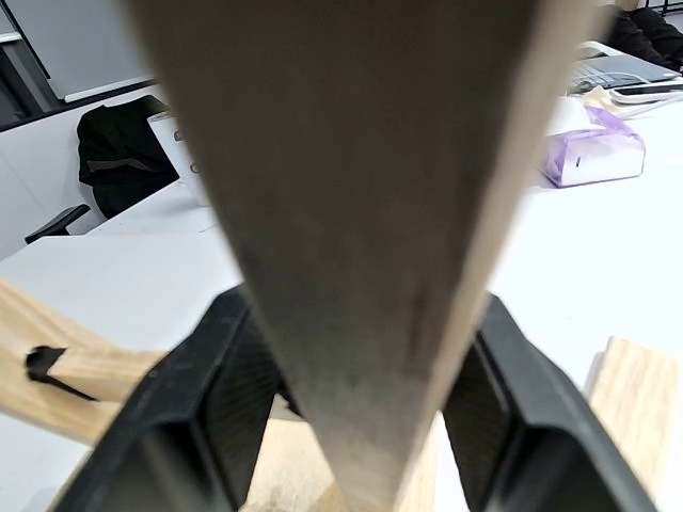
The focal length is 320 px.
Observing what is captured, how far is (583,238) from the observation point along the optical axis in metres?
0.330

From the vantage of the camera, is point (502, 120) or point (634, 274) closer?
point (502, 120)

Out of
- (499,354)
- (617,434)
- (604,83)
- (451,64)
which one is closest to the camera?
(451,64)

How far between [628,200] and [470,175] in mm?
455

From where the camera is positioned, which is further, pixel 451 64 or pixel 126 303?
pixel 126 303

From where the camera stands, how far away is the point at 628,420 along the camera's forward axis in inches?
6.83

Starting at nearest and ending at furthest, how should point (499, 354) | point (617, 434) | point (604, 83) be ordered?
point (499, 354) → point (617, 434) → point (604, 83)

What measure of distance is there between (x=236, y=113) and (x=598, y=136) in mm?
484

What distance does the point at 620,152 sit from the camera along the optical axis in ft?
1.275

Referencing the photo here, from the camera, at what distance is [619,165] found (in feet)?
1.302

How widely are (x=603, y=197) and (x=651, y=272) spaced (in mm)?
146

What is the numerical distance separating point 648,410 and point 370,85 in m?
0.234

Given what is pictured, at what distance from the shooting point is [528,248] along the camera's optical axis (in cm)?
33.5

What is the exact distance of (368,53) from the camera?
33 millimetres

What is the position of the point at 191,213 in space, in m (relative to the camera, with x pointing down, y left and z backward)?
(-0.111, 0.307, -0.637)

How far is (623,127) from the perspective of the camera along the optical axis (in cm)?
40.0

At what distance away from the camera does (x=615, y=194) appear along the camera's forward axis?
0.381 metres

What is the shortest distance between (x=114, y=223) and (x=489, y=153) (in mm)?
830

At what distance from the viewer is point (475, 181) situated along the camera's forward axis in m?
0.037

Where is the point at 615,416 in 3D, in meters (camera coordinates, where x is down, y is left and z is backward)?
(0.080, -0.146, -0.177)

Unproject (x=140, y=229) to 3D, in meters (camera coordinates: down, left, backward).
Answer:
(-0.077, 0.398, -0.623)

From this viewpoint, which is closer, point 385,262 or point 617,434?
point 385,262

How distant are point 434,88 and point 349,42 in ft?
0.034
